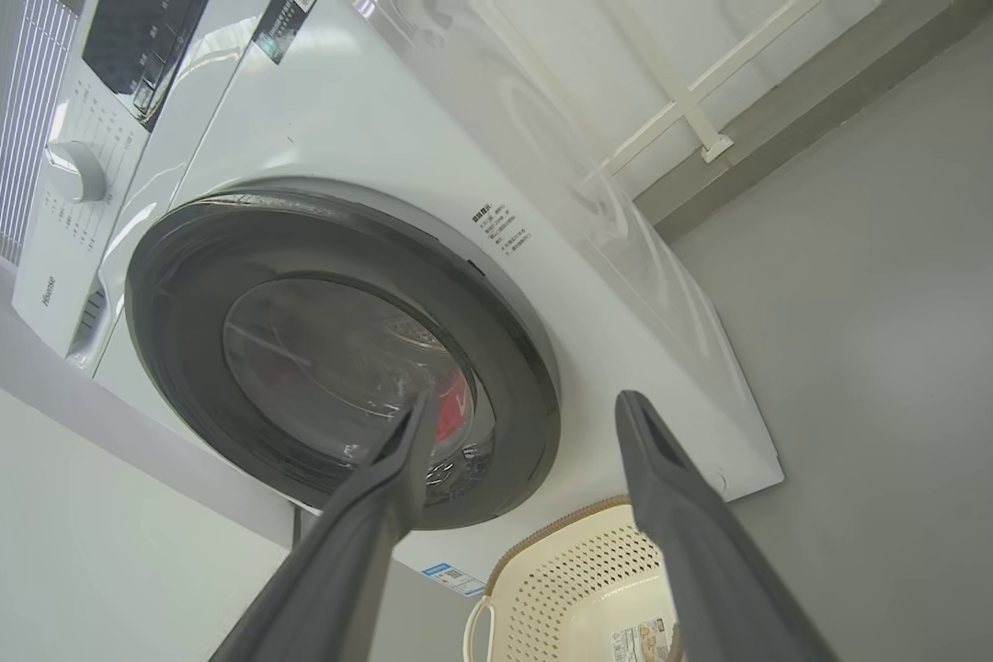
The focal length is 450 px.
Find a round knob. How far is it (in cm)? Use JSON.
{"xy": [75, 170], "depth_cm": 39.5}
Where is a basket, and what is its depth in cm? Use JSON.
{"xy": [567, 569], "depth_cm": 65.7}
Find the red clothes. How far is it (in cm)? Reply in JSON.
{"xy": [450, 416], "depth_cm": 59.0}
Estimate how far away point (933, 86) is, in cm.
82.5
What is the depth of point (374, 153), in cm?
36.7
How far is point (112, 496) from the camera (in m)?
1.57
